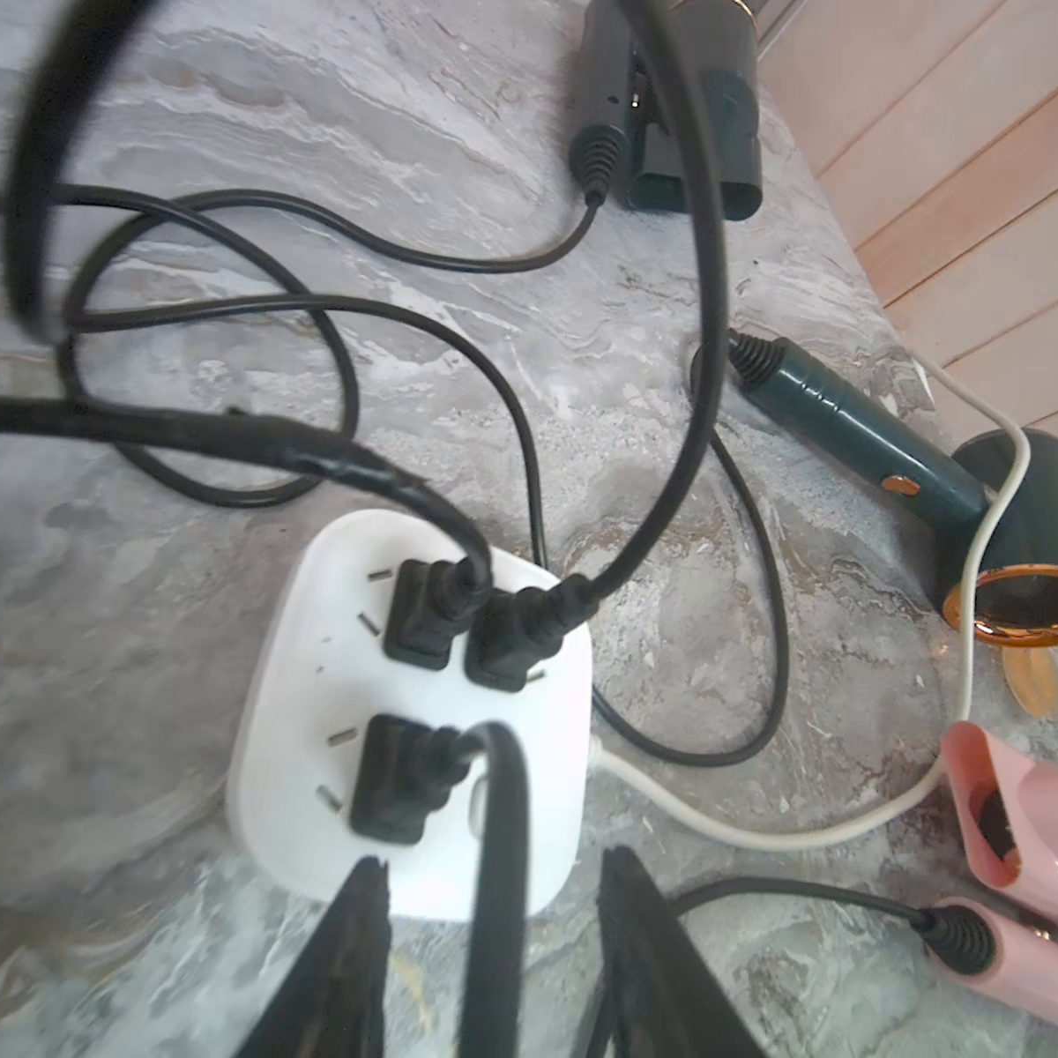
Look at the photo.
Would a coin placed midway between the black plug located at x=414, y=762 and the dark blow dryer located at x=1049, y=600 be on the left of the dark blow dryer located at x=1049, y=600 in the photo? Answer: yes
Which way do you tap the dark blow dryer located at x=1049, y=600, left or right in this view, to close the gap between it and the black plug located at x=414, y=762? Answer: left
